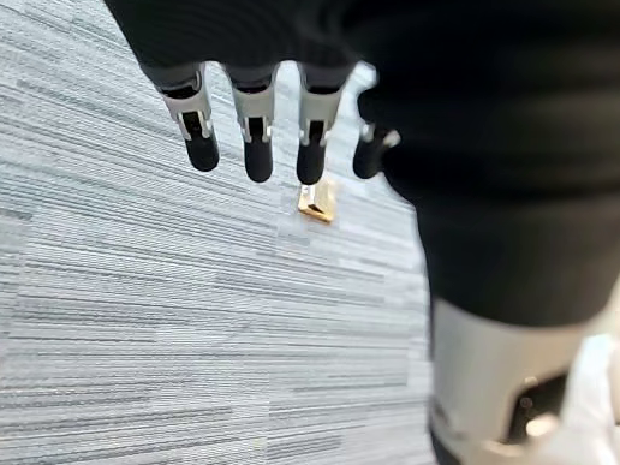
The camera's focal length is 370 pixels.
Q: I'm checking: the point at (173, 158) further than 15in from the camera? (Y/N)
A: Y
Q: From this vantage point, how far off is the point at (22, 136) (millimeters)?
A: About 530mm.
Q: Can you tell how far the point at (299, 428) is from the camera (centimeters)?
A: The point at (299, 428) sits about 74cm away.
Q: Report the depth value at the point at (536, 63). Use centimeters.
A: Looks like 5cm.
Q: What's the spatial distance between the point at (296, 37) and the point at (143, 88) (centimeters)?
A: My estimate is 64cm.
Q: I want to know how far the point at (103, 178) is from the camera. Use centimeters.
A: 58cm.
